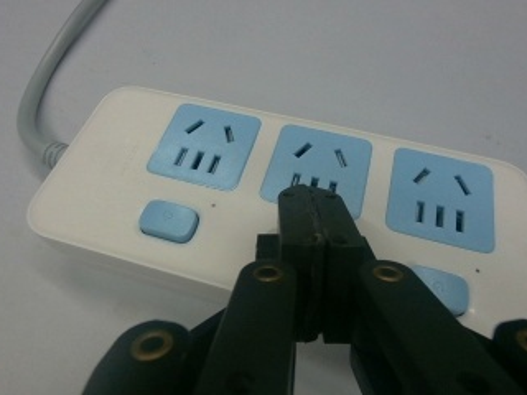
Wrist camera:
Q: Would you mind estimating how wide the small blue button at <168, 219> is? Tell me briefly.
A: That'd be about 1.2 cm.
